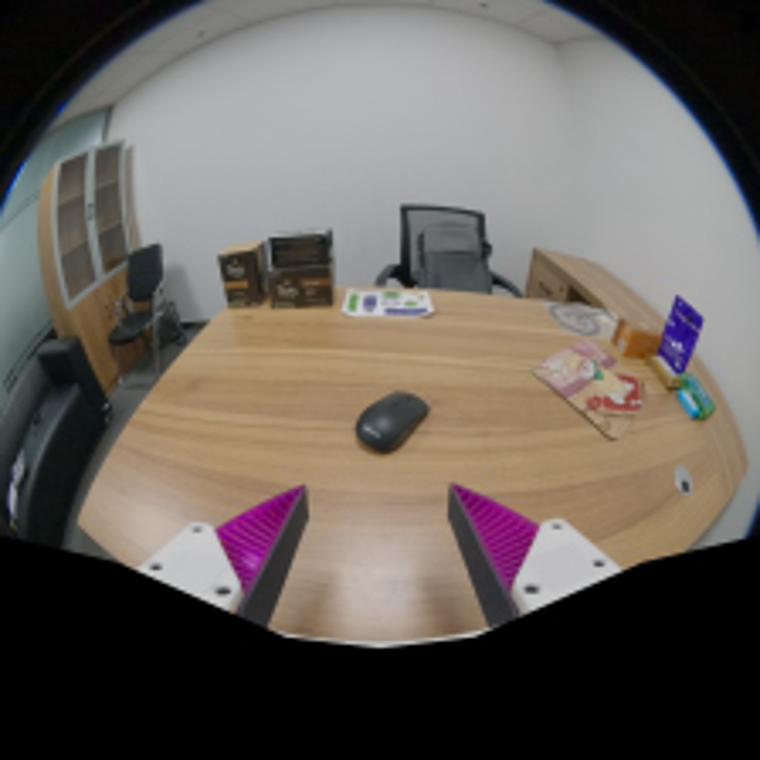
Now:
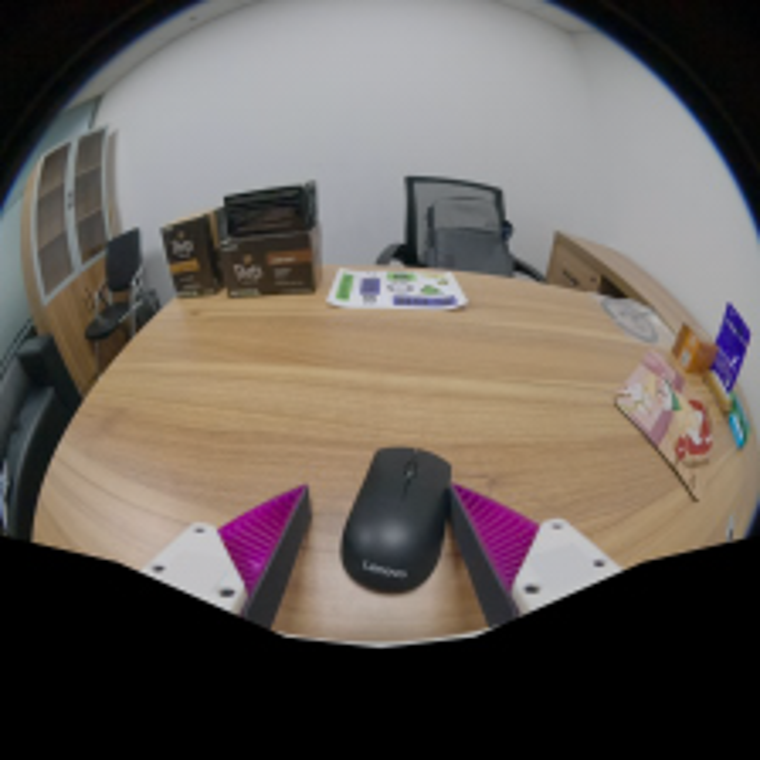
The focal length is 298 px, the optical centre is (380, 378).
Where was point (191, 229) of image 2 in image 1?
[243, 257]
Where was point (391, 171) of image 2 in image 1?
[389, 198]
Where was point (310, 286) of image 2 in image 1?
[329, 302]
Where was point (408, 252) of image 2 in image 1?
[403, 272]
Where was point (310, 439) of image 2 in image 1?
[337, 383]
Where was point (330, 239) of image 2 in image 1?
[336, 259]
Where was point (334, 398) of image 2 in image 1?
[349, 365]
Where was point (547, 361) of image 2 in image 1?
[484, 346]
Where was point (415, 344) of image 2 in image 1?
[397, 337]
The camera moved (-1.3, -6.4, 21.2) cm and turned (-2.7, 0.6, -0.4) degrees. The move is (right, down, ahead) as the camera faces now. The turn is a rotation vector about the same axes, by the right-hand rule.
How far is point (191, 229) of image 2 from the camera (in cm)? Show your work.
Match in image 1: (243, 257)
Lens distortion: too large to triangulate
Depth ≈ 35.6 cm
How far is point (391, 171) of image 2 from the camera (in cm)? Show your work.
Match in image 1: (389, 198)
Lens distortion: too large to triangulate
Depth ≈ 121.8 cm
